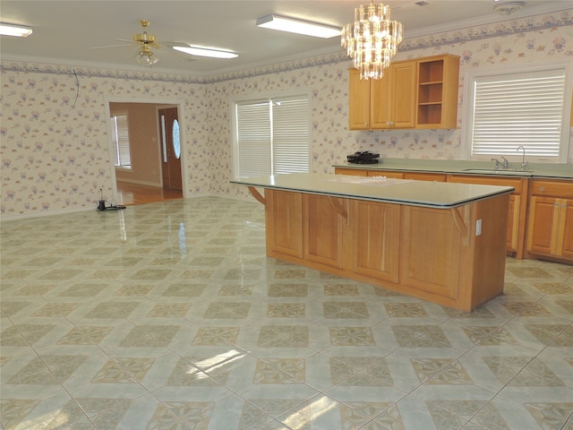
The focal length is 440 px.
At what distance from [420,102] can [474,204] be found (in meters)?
2.82

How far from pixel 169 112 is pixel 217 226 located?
16.1 ft

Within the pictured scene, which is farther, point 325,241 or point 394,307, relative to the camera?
point 325,241

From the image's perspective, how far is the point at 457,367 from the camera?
254cm

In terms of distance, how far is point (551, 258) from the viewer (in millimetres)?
4566

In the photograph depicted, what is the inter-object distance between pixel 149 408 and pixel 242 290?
1715mm

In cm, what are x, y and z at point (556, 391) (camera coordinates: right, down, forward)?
(139, 91, 229)

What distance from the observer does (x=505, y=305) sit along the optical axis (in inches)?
135

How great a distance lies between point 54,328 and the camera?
3160 mm

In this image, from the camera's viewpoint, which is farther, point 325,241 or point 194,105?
point 194,105

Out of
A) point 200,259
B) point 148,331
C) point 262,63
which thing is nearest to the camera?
point 148,331

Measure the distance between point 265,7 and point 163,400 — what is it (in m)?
3.87

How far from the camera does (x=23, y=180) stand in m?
7.24

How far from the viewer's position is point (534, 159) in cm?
501

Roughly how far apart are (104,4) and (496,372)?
4618 mm

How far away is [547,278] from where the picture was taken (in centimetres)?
407

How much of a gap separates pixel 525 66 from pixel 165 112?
788 cm

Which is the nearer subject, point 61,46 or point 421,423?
point 421,423

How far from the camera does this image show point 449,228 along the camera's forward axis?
3.34 m

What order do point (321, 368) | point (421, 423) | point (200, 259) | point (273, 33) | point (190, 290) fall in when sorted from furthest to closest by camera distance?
1. point (273, 33)
2. point (200, 259)
3. point (190, 290)
4. point (321, 368)
5. point (421, 423)

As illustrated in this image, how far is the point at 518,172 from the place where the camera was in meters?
4.60

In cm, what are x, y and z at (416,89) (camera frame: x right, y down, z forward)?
(162, -156, 552)

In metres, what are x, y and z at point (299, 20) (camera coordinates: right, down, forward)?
(0.15, -2.19, 5.00)
